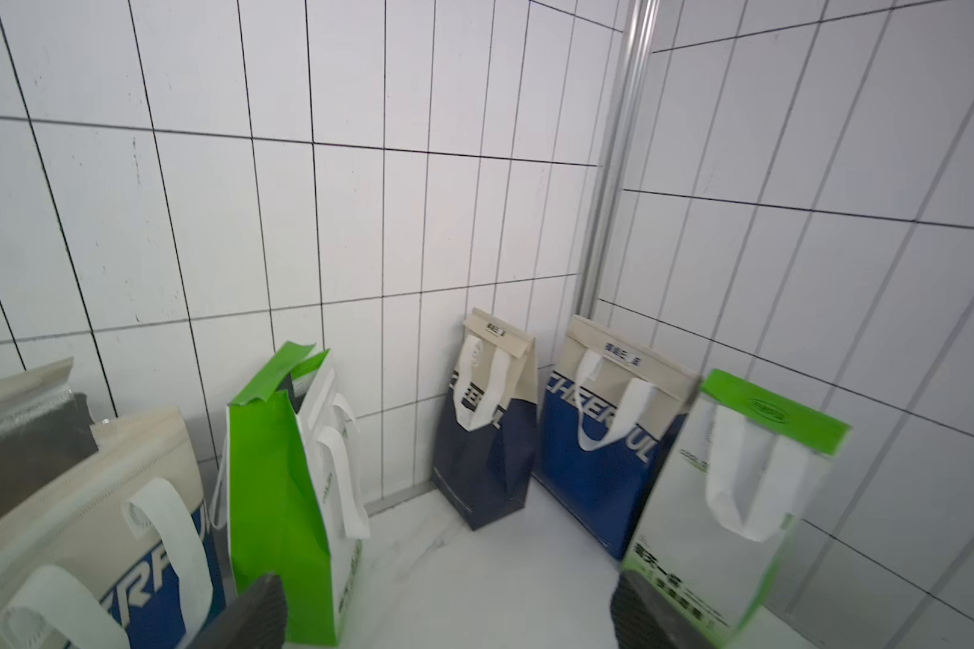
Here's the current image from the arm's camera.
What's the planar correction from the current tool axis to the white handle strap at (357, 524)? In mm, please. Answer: Left by 69 mm / down by 212 mm.
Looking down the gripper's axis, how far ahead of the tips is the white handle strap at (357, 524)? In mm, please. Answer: 210 mm.
